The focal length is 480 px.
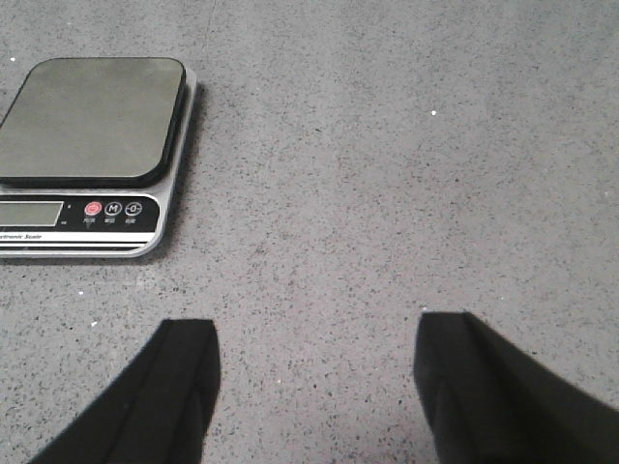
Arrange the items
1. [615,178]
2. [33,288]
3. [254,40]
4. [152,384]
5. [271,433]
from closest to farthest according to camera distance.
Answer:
[152,384]
[271,433]
[33,288]
[615,178]
[254,40]

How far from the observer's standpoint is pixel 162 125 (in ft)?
1.24

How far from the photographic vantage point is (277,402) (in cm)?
28.6

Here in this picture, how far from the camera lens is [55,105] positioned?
1.287 ft

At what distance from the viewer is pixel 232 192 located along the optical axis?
0.38m

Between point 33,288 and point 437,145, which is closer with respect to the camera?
point 33,288

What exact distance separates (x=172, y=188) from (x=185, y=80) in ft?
0.36

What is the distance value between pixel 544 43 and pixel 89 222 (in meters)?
0.46

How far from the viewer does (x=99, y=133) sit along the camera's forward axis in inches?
14.69

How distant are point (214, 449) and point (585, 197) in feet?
1.06

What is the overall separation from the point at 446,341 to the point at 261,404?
21.1 cm

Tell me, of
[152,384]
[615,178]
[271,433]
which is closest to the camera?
[152,384]

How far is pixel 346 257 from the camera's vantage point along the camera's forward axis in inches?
13.58

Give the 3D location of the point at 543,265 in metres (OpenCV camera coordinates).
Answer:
(0.167, 0.031, 0.338)

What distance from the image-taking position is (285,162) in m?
0.40

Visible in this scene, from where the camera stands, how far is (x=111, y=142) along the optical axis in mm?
367

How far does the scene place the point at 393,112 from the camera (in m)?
0.44

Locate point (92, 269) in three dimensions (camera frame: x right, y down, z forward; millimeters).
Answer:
(-153, 35, 342)

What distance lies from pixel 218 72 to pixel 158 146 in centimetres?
14.5

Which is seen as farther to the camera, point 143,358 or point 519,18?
point 519,18

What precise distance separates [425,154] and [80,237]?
0.904 ft

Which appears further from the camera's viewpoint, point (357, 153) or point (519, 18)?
point (519, 18)

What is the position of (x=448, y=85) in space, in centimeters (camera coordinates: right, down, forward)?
(13.5, -12.9, 45.7)
